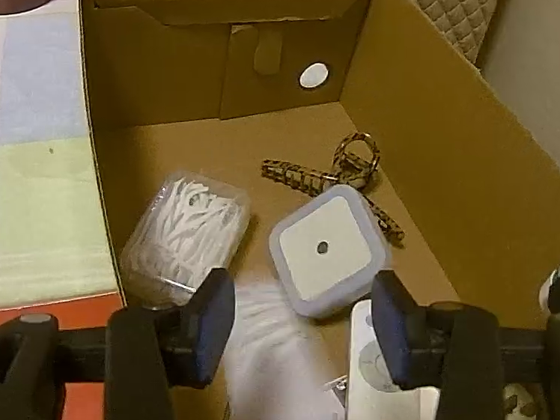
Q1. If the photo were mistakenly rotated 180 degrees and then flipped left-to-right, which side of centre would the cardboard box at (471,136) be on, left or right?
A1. right

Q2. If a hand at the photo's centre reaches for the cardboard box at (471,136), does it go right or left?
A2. right

